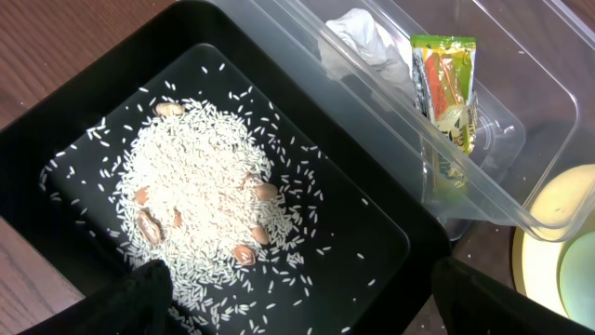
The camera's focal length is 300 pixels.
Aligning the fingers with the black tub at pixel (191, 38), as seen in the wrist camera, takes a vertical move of 6.0 cm up.
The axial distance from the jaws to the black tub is 18.9 cm.
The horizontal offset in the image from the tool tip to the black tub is 8.6 cm left.
